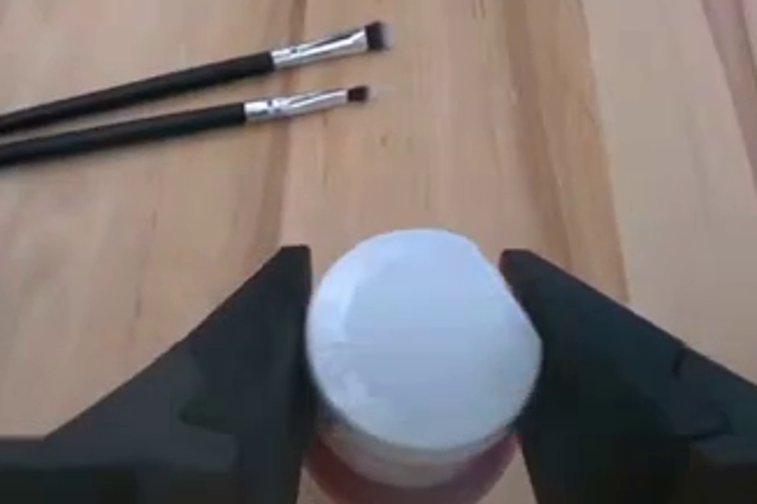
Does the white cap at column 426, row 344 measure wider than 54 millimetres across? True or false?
False.
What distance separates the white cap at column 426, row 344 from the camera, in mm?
85
